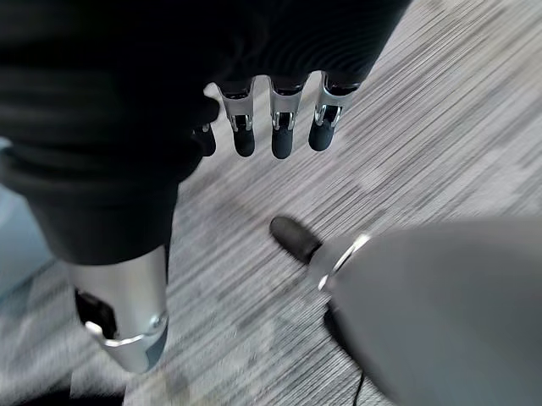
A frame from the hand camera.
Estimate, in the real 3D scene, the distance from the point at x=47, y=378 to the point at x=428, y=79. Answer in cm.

96.6

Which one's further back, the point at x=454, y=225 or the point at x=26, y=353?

point at x=26, y=353

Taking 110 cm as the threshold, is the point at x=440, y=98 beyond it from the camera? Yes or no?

No.

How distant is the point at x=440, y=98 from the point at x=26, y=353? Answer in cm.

97.3

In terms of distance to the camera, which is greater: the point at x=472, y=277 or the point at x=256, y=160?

point at x=256, y=160

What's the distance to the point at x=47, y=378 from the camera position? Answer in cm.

50.2

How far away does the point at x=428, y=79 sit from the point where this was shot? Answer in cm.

56.2

